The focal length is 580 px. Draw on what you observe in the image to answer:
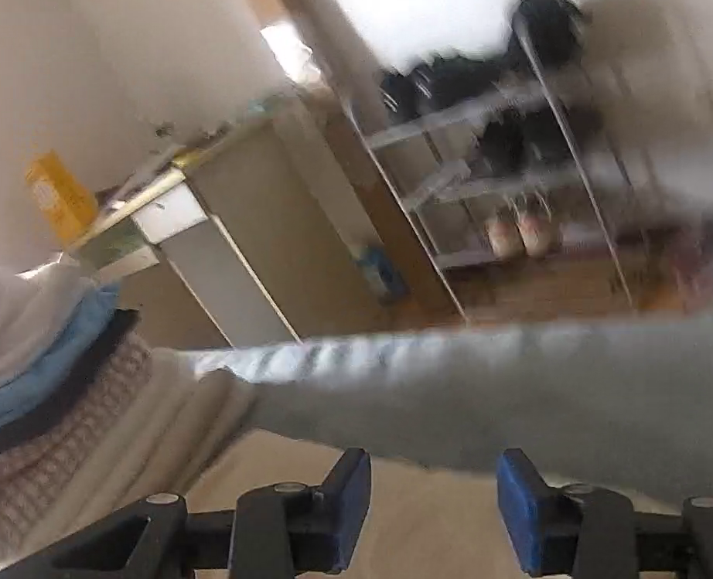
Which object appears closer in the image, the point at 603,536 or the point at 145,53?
the point at 603,536

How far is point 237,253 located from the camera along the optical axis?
1327mm

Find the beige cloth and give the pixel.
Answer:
(422, 571)

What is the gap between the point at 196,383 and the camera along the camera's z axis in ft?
1.333

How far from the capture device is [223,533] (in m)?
0.083

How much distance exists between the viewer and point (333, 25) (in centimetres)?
127.0

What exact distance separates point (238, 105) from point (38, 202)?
2.390 feet

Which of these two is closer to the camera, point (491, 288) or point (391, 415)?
point (391, 415)

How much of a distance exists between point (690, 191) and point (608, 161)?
0.183m

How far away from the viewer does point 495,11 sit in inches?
41.12

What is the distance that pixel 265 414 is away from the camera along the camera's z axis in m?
0.369

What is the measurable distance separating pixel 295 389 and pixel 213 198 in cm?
99.1

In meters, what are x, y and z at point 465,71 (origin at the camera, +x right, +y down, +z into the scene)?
(0.185, -0.391, 0.963)

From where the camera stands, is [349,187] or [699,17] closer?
[699,17]

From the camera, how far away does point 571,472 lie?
199mm

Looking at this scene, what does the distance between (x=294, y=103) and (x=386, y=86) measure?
1.245 ft

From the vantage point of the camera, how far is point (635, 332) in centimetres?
24.8

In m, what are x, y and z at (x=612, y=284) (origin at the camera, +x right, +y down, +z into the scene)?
(0.531, -0.015, 1.118)
